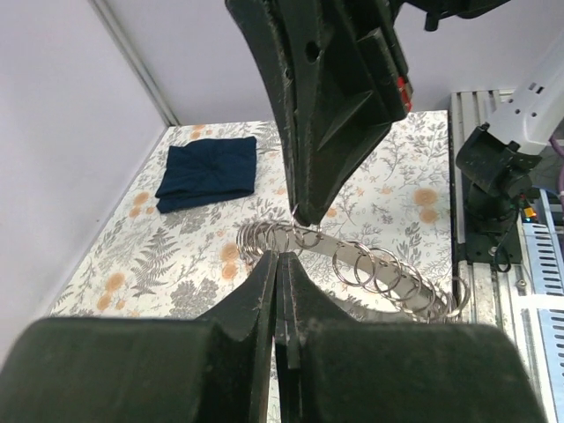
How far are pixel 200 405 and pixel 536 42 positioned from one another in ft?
2.722

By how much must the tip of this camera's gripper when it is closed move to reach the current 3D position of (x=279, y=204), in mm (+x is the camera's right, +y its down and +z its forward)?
(-5, -42, 517)

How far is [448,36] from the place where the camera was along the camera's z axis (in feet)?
2.133

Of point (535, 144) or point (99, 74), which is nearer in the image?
point (535, 144)

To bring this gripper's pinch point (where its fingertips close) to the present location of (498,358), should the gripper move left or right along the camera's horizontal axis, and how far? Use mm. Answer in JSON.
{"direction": "right", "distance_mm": 24}

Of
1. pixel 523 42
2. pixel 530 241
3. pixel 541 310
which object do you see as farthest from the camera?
pixel 523 42

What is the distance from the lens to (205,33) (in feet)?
2.487

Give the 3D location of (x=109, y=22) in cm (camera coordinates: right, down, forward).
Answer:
(-39.7, -44.1, 77.0)

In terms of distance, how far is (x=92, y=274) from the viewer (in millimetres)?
684

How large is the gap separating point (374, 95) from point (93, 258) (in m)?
0.706

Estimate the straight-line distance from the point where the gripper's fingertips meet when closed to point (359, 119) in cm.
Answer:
9.7

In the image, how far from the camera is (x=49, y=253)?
67.5cm

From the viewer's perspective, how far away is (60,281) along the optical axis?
0.688 meters

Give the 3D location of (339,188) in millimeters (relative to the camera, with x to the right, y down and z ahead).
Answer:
(29, -15, 179)

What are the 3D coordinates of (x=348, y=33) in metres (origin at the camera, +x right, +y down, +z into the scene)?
(0.032, -0.090, 0.168)

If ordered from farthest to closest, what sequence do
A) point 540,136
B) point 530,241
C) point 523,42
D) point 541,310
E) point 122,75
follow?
point 122,75 > point 523,42 > point 530,241 > point 541,310 > point 540,136

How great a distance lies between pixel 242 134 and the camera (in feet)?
2.754

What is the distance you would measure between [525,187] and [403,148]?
0.861 ft

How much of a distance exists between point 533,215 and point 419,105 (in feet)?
1.205

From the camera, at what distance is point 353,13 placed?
0.173 m

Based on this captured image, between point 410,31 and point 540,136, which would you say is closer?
point 540,136

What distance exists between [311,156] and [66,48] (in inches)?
30.11

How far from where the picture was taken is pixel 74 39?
0.706 meters

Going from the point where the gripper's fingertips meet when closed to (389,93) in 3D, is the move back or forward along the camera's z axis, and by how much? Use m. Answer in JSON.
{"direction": "forward", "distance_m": 0.037}

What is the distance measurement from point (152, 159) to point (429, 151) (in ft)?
2.142

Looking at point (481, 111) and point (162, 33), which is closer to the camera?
point (481, 111)

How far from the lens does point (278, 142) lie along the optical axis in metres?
0.784
